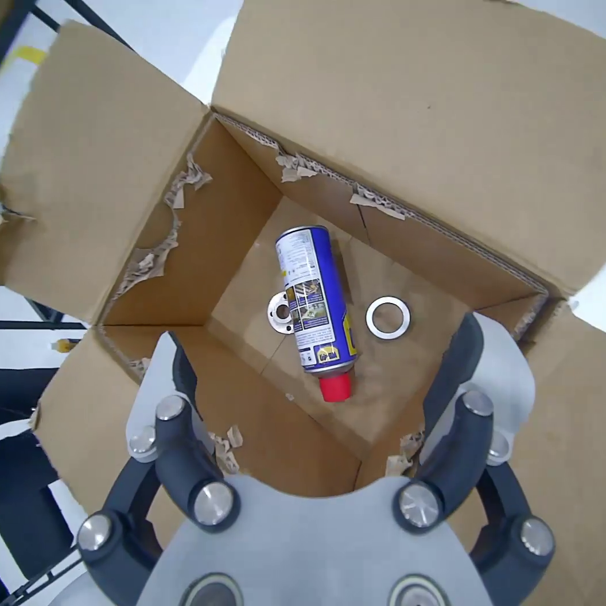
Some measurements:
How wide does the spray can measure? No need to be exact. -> 58 millimeters
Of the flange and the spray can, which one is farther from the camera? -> the flange
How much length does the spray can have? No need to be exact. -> 195 millimeters
